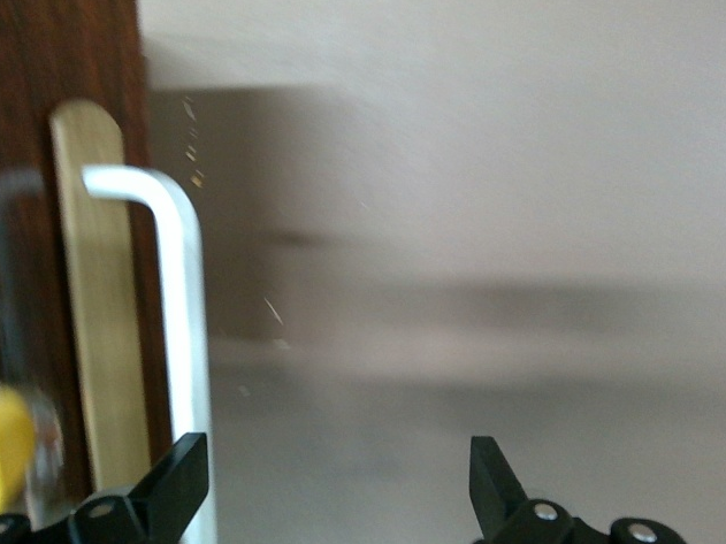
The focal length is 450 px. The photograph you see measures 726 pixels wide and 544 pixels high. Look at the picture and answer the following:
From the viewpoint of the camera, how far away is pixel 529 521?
98 mm

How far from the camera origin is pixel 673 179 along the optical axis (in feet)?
0.83

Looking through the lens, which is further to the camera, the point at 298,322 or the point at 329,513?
the point at 329,513

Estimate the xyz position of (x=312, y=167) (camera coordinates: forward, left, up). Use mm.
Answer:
(288, 33, 67)

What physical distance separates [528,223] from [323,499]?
24.8 cm

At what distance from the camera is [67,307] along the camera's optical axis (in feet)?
0.55

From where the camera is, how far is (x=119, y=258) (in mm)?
176

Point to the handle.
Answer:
(182, 295)

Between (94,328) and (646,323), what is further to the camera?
(646,323)

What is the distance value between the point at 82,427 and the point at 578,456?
0.942 ft

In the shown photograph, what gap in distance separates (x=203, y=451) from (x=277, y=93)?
8.63 inches

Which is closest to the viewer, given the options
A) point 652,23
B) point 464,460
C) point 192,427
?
point 192,427

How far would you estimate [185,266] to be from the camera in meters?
0.16

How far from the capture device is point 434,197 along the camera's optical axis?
278mm

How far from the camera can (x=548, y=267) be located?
0.27 metres

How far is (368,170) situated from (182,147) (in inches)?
5.03

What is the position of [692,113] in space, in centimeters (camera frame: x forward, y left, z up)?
(24.5, -18.3, 8.9)

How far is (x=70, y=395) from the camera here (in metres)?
0.17
